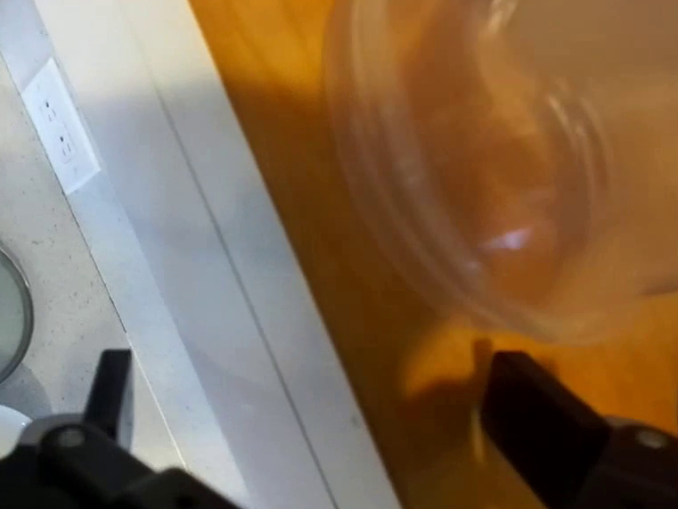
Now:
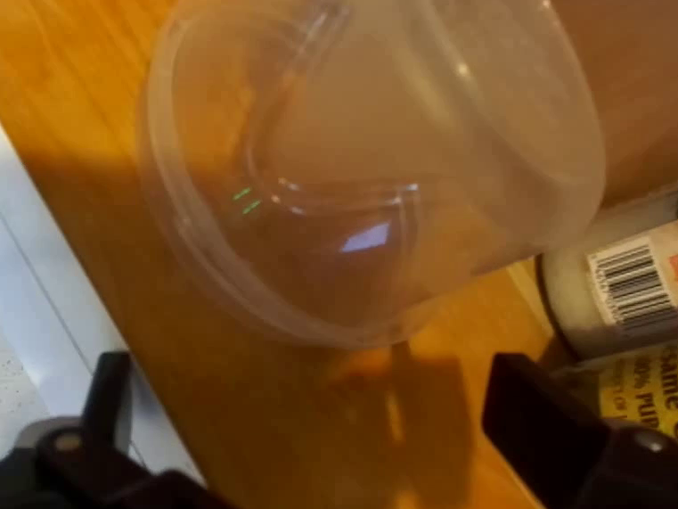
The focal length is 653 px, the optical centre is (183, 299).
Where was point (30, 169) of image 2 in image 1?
[218, 67]
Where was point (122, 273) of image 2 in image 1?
[301, 197]
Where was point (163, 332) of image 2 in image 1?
[338, 268]
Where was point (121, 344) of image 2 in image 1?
[295, 276]
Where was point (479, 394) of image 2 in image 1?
[634, 383]
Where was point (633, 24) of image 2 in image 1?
out of view
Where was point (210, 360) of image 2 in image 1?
[381, 307]
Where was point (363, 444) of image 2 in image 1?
hidden
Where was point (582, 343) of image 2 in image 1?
out of view
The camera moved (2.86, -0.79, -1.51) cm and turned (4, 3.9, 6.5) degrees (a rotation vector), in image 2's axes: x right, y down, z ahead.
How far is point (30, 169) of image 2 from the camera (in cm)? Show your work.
Same point in image 1: (218, 67)
Lens distortion: small
With the camera's turn undone = (218, 67) rotated by (-4, -3.9, -6.5) degrees = (150, 117)
Shift in x = 150 - 30 = 120 px
Pixels from centre = 150 - 183 = -33 px
Depth = (focal length * move right - pixels from centre * move ahead) / shift = (653 * 2.86 - (-33) * (-1.51)) / 120 = (1867.58 - 49.83) / 120 = 1817.75 / 120 = 15.1 cm
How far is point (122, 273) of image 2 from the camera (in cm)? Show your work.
Same point in image 1: (301, 197)
Lens distortion: small
With the camera's turn undone = (301, 197) rotated by (-4, -3.9, -6.5) degrees = (245, 234)
Shift in x = 245 - 122 = 123 px
Pixels from centre = 245 - 183 = 62 px
Depth = (focal length * move right - pixels from centre * move ahead) / shift = (653 * 2.86 - 62 * (-1.51)) / 123 = (1867.58 - (-93.62)) / 123 = 1961.2 / 123 = 15.9 cm
